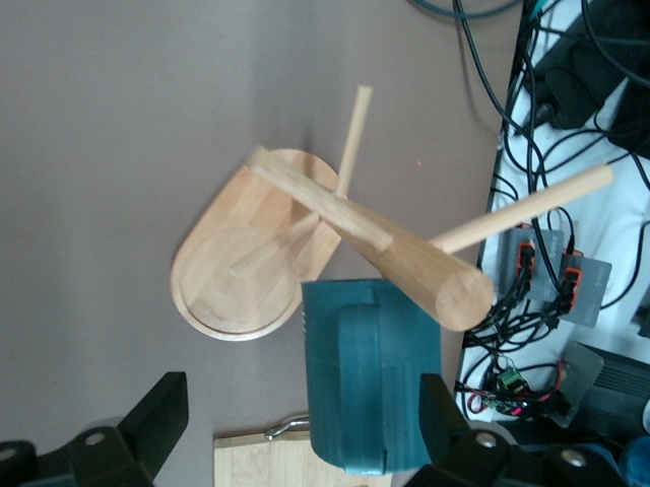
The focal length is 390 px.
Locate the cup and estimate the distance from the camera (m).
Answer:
(370, 376), 0.177 m

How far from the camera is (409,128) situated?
42.2 centimetres

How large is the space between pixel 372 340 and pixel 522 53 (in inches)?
16.20

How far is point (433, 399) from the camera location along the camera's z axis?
0.432 ft

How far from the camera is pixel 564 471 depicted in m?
0.092

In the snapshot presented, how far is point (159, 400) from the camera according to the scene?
126mm

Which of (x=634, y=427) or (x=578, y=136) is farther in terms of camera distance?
(x=634, y=427)

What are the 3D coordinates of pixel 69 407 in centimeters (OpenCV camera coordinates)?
(-27.2, 16.8, 41.1)

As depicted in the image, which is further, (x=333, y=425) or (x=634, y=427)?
(x=634, y=427)

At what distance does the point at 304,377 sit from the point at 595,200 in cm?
45.8

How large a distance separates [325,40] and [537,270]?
1.192ft

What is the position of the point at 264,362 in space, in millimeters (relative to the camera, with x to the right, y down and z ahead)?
(-74, 134, 457)

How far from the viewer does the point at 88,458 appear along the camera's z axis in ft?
0.316

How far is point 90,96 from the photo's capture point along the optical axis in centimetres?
33.7

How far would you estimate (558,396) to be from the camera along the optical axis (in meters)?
0.586

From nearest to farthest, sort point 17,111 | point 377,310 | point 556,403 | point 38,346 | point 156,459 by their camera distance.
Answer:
point 156,459, point 377,310, point 17,111, point 38,346, point 556,403

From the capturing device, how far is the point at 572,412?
567 mm

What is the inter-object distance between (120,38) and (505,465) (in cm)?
39.6
